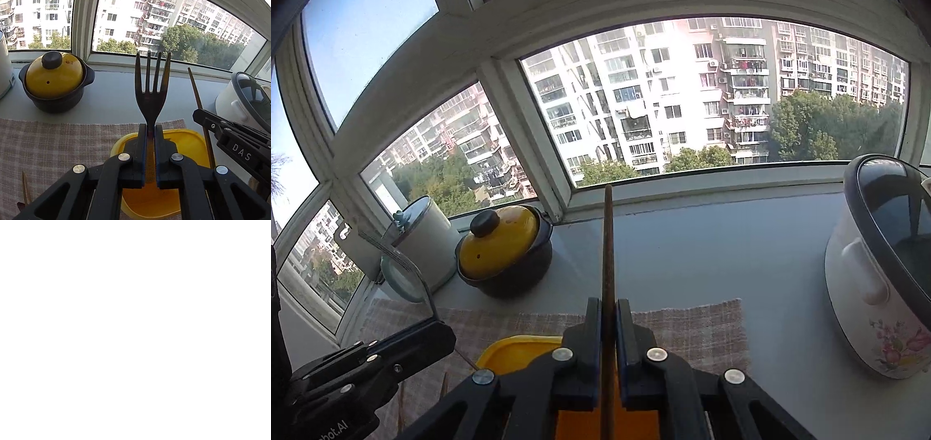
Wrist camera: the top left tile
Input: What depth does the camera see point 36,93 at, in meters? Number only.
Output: 0.248
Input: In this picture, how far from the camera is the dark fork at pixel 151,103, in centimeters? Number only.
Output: 12.5
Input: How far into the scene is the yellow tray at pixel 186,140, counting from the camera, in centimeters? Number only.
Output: 22.0
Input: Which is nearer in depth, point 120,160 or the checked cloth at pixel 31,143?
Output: point 120,160
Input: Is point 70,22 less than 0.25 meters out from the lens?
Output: no
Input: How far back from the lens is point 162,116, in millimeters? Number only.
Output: 394
